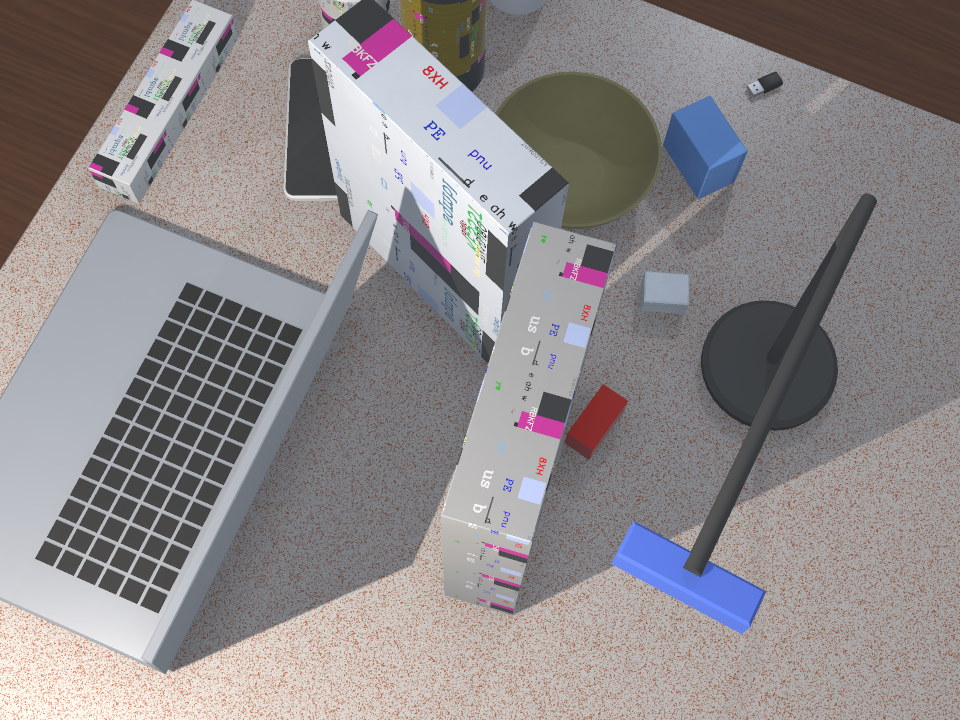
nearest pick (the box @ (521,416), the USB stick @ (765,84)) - the box
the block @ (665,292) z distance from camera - 111.2 centimetres
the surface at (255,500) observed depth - 106.7 centimetres
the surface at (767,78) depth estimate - 120.4 centimetres
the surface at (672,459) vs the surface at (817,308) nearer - the surface at (817,308)
